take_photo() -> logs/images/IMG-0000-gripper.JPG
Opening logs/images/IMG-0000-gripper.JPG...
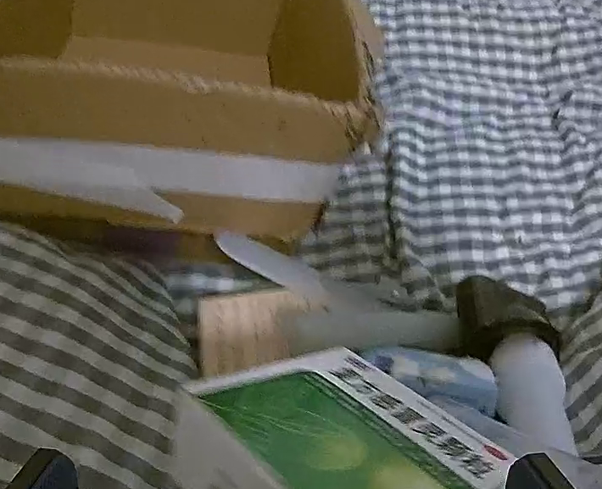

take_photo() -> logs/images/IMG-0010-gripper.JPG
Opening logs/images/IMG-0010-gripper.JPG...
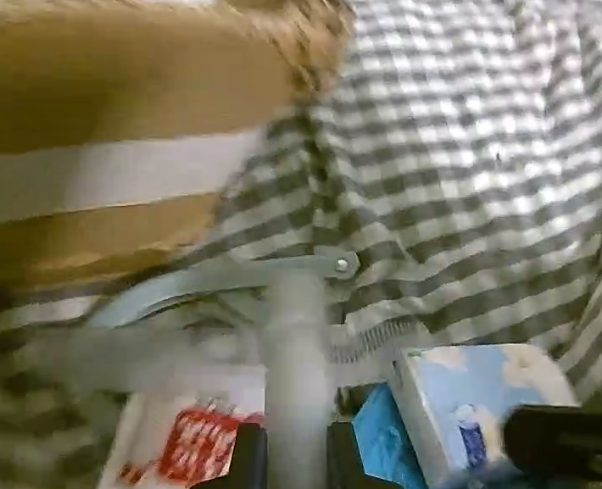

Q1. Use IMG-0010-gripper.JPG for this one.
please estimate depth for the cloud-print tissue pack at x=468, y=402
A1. Around 6 in.

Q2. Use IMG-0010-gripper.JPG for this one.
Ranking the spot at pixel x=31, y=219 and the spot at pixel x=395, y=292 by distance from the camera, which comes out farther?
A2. The more distant is the spot at pixel x=395, y=292.

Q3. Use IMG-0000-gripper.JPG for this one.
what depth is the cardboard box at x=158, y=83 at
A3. 8 in.

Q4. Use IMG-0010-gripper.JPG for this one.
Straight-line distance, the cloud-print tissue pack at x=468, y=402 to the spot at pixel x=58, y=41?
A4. About 6 in apart.

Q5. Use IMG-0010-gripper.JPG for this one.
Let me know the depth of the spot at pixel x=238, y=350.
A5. About 7 in.

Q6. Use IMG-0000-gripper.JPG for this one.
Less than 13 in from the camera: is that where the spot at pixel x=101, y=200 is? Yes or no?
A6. Yes

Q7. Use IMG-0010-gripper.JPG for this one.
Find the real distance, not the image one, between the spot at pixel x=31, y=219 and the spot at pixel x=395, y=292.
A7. Somewhere around 5 in.

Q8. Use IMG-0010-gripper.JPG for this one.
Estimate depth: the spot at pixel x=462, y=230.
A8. 9 in, roughly.

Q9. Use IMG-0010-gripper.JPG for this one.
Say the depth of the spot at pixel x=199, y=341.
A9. The camera is 7 in from the spot at pixel x=199, y=341.

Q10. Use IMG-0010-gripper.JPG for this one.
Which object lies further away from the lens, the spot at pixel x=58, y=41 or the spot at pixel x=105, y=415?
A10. That would be the spot at pixel x=105, y=415.

